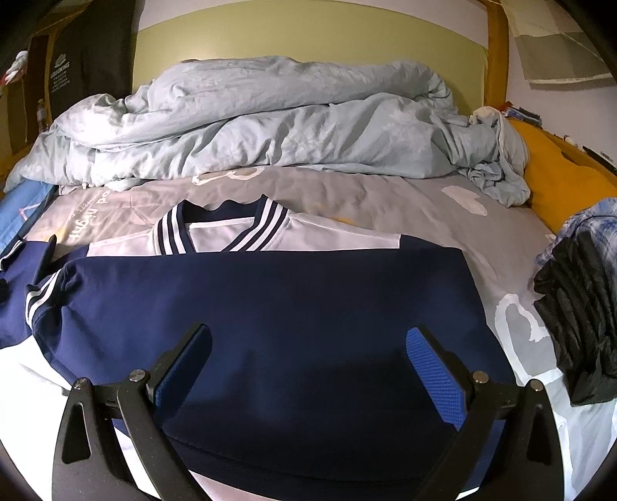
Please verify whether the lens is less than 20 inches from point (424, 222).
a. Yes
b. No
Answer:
a
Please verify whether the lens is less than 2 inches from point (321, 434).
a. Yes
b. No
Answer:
b
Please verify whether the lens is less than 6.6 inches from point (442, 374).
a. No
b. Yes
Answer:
b
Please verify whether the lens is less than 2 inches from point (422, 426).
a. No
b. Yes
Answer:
a
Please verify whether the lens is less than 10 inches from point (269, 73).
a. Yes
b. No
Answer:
b
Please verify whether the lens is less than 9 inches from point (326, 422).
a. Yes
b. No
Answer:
a
